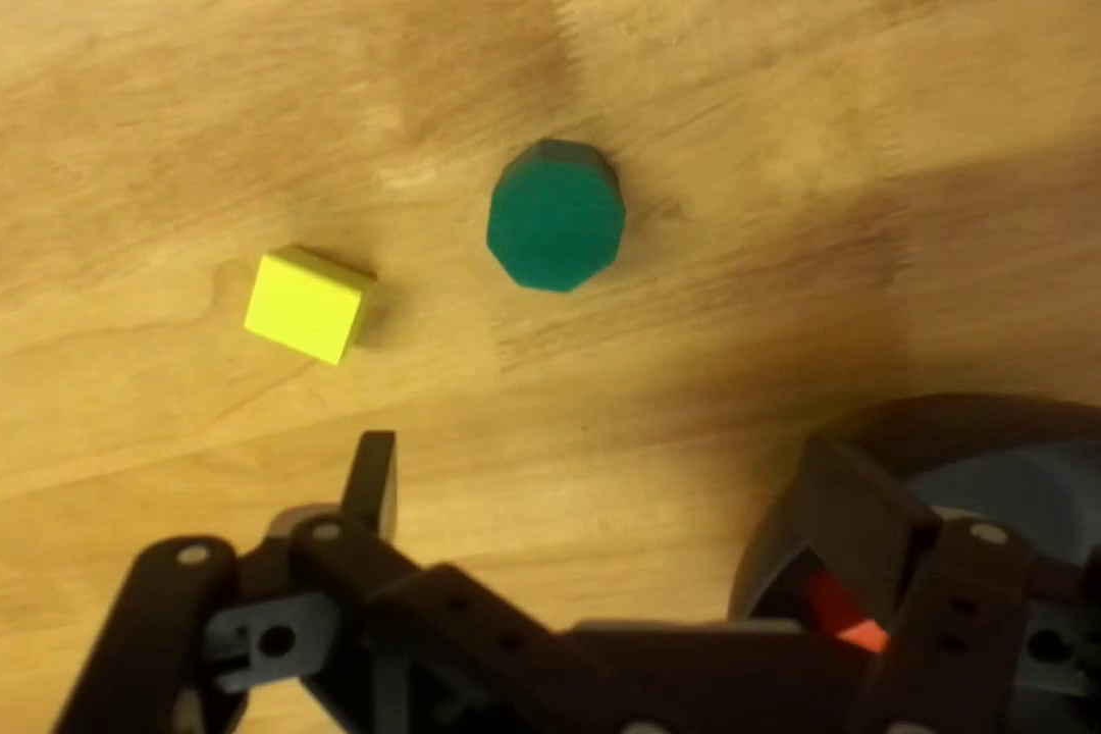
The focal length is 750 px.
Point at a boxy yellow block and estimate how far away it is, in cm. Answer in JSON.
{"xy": [306, 307], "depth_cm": 24.3}
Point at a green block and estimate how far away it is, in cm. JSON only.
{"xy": [556, 226], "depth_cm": 20.9}
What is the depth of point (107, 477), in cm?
32.7
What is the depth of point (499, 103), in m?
0.23
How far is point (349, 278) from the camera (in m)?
0.25
